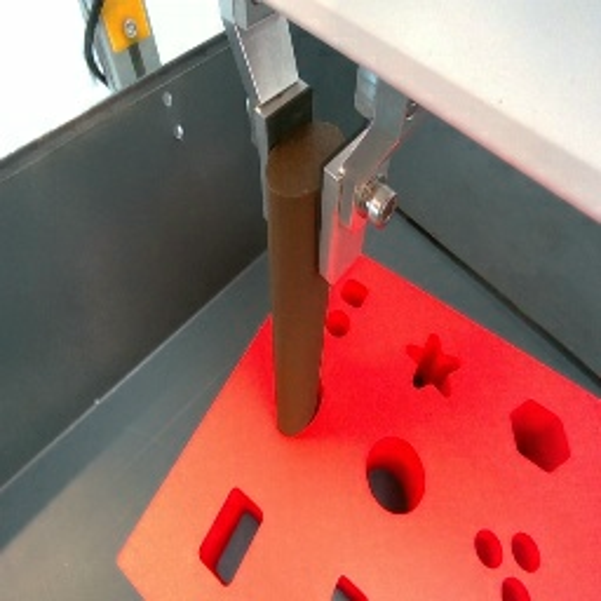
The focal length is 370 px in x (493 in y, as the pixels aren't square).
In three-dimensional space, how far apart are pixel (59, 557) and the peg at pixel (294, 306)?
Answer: 23 centimetres.
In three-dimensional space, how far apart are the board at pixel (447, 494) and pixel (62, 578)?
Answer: 26 centimetres.
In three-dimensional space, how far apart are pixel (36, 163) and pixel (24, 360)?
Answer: 11 centimetres.
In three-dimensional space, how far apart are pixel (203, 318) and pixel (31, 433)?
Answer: 15 centimetres.
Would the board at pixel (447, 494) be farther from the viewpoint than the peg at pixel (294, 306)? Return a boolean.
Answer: True
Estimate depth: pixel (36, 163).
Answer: 23 centimetres.
